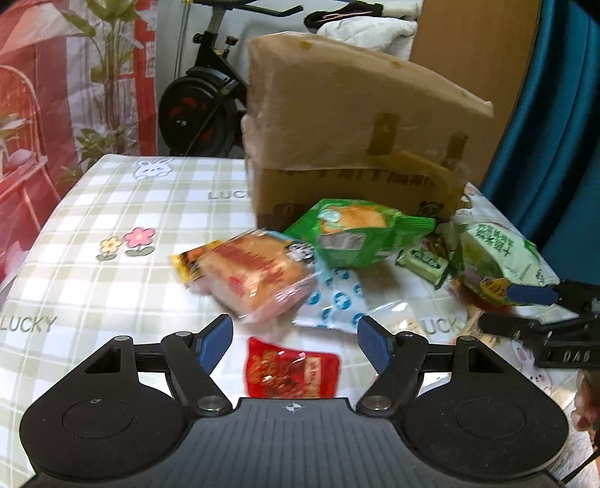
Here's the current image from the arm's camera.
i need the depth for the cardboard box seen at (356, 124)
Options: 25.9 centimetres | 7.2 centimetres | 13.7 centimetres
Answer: 25.9 centimetres
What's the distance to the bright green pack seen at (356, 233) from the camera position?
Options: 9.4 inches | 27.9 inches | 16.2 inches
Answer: 9.4 inches
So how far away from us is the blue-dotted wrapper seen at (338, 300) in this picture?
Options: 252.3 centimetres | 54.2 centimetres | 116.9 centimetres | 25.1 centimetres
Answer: 25.1 centimetres
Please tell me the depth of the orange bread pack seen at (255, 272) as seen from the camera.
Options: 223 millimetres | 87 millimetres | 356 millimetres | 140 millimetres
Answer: 223 millimetres
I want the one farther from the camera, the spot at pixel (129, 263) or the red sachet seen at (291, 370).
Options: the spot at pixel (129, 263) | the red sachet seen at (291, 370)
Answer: the spot at pixel (129, 263)
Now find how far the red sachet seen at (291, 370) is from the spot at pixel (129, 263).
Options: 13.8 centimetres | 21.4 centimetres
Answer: 21.4 centimetres
